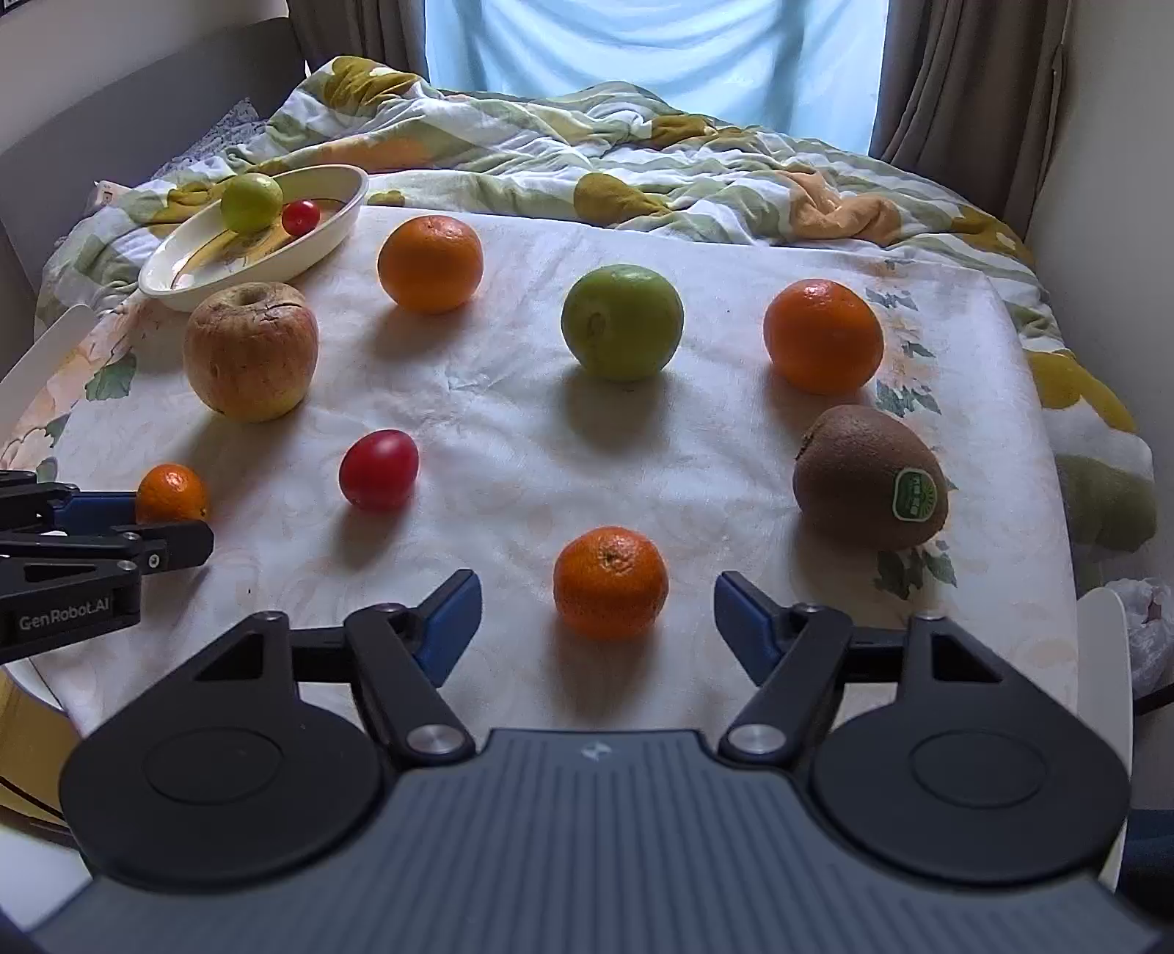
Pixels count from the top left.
Which is the smaller physical object here, the red tomato at (378, 470) or the kiwi?

red tomato

For reaching the green fruit at (622, 321), does the red tomato at (378, 470) go up or down in the picture?

up

Is the green fruit at (622, 321) too wide for the jaws at an opening of 8.3 cm?

no

